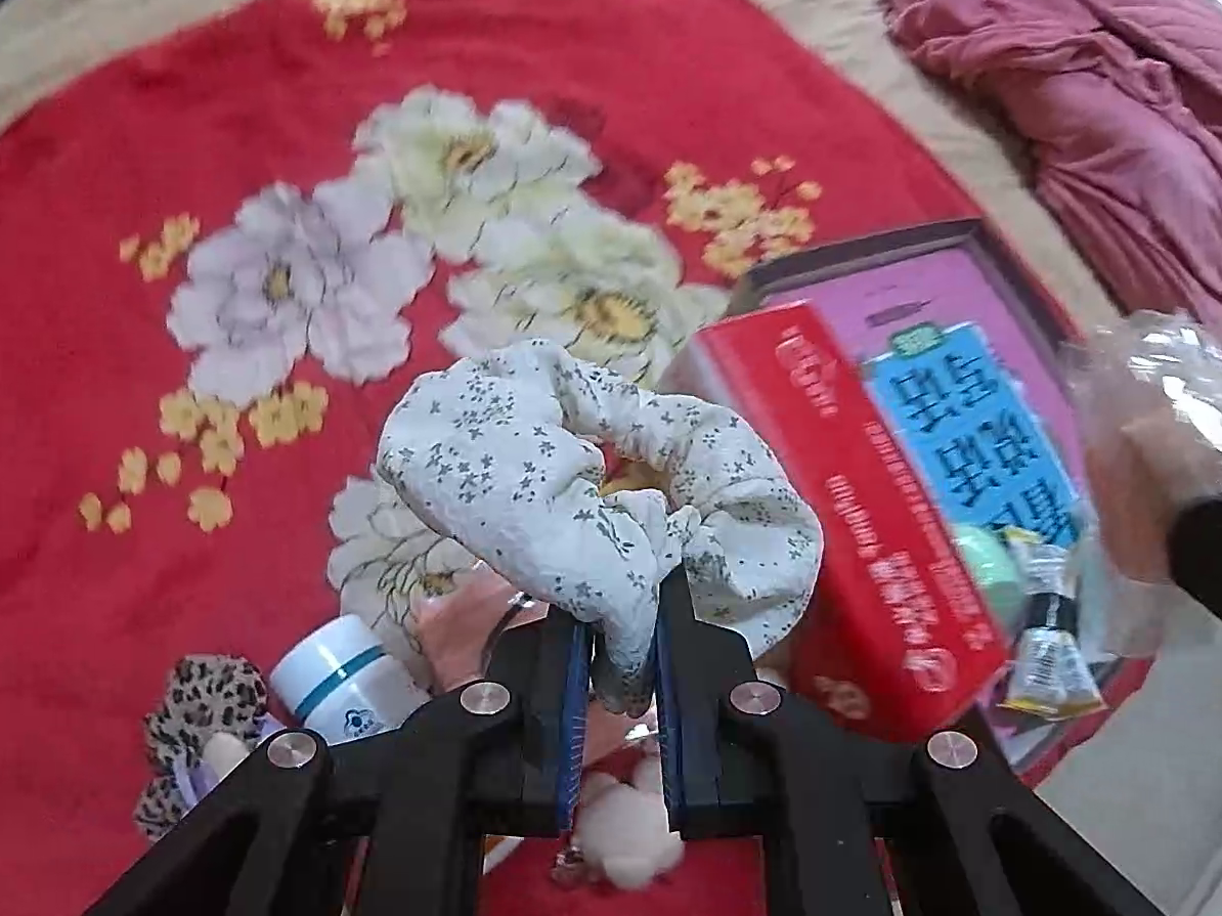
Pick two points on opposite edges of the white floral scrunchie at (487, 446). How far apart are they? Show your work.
Physical span ≈ 8.5 cm
Edge pixels: (470, 359), (764, 651)
Apparent span = sqrt((764 - 470)^2 + (651 - 359)^2) = 414 px
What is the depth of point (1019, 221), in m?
0.473
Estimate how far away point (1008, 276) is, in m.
0.392
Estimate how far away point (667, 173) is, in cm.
40.3
